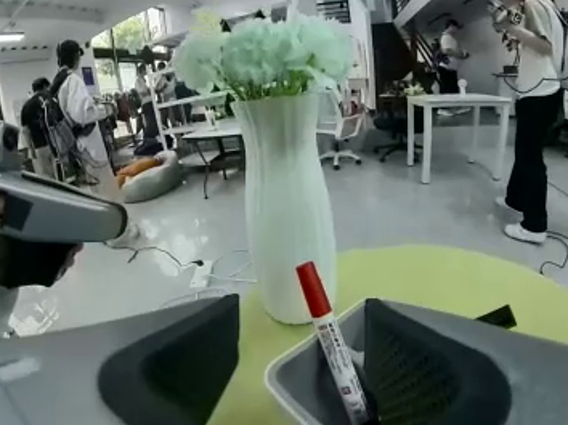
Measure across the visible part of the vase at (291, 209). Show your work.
Physical size ≈ 7.9 cm
Opposite edges: (247, 214), (329, 205)
Size in pixels = √((329 - 247)² + (214 - 205)²) = 82 px
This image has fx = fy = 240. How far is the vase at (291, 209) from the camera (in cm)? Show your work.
Depth = focal length · physical size / size in pixels = 240 · 7.9 / 82 = 23.1 cm
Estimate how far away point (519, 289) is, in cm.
23.0
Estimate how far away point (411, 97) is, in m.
2.148
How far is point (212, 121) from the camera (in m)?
2.112
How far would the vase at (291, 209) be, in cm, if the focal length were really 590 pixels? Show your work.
Depth = focal length · physical size / size in pixels = 590 · 7.9 / 82 = 56.8 cm
